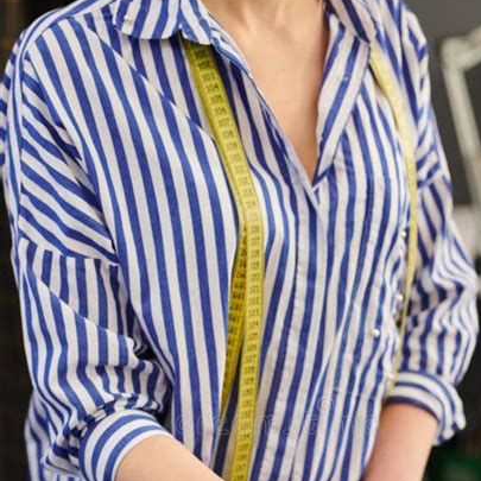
Depth reading at the rolled-up sleeve at (437, 266)?
A. 2.19 meters B. 1.05 meters
A
What's the depth to the shirt cuff at (113, 445)?
A. 1.89 meters B. 3.51 meters
A
Give me a length estimate for the rolled-up sleeve at (437, 266).
A. 0.48 meters B. 0.32 meters C. 0.22 meters
A
